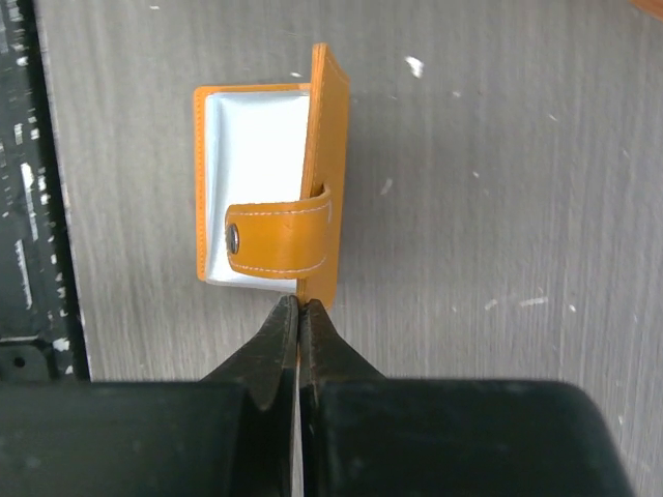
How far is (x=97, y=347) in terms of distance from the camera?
25.1 cm

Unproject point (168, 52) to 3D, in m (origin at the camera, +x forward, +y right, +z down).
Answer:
(0.225, -0.084, -0.101)

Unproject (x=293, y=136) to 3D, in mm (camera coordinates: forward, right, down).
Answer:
(214, -18, -54)

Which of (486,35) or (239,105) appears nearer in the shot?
(239,105)

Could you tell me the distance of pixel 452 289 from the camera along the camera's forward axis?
0.873ft

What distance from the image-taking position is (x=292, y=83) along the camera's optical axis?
23.3cm

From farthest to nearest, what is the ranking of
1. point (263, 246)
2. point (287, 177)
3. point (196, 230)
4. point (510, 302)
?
point (510, 302) → point (196, 230) → point (287, 177) → point (263, 246)

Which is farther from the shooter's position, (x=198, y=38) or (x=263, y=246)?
(x=198, y=38)

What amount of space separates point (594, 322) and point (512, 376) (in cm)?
5.9

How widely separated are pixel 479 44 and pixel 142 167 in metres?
0.190

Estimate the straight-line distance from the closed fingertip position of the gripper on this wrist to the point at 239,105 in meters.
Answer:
0.118

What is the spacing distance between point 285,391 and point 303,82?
19.7cm

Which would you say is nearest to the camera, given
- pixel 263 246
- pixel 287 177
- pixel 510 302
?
pixel 263 246

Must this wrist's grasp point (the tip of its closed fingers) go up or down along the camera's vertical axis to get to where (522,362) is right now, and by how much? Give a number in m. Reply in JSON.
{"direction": "down", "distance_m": 0.051}

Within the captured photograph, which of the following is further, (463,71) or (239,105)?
(463,71)

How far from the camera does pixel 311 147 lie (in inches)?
5.12

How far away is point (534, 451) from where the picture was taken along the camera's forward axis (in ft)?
0.102

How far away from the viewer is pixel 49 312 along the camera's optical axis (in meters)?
0.243

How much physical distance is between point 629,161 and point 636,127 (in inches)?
0.72

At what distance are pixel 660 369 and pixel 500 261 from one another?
13.1 centimetres

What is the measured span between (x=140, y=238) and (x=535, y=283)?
22.9 centimetres

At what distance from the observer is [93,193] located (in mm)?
234

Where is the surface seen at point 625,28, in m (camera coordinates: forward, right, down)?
(0.247, 0.156, -0.117)

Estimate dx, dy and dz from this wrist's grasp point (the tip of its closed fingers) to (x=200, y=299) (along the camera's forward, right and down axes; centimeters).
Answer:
(10.3, -6.4, 0.9)

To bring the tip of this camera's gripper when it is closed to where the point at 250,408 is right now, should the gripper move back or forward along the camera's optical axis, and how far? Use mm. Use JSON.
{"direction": "back", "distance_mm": 107}

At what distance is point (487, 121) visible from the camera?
249mm

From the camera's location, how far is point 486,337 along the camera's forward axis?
274 millimetres
